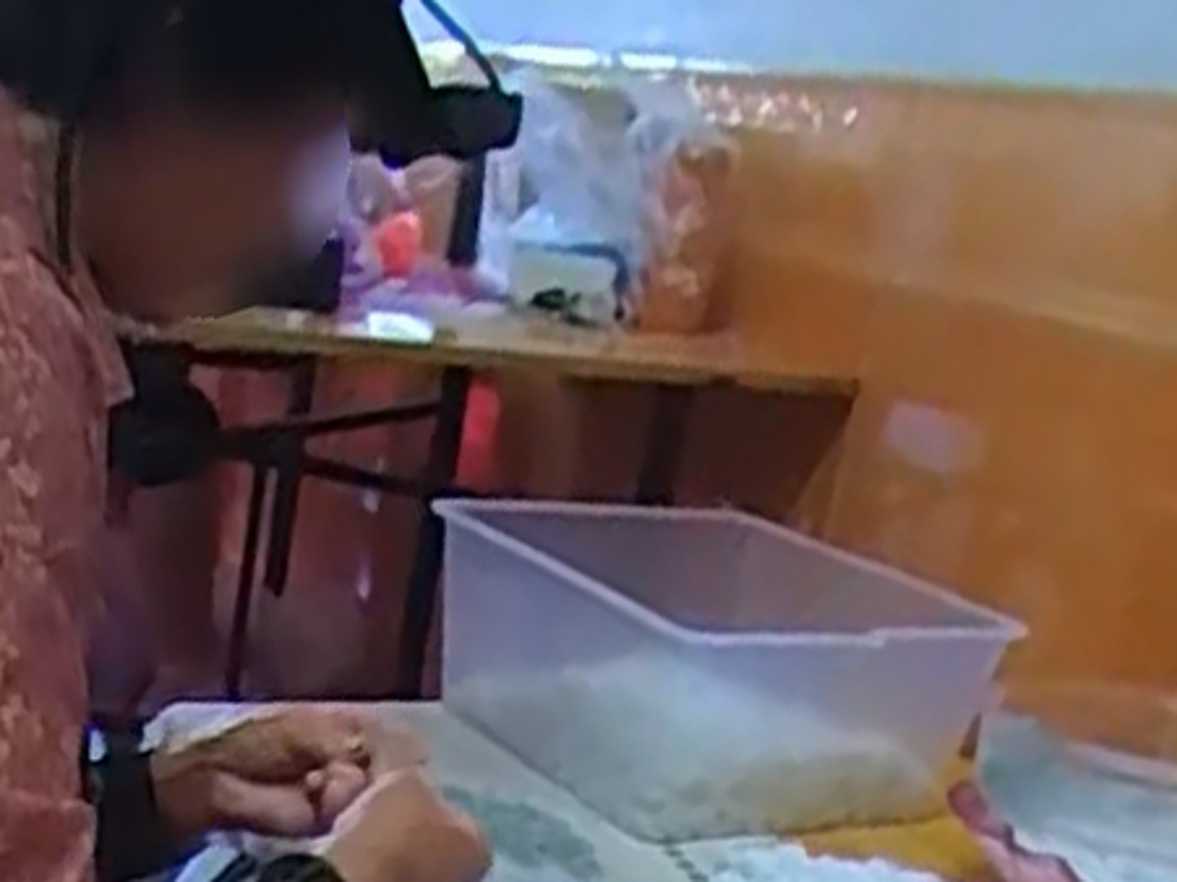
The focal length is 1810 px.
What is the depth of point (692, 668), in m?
1.10
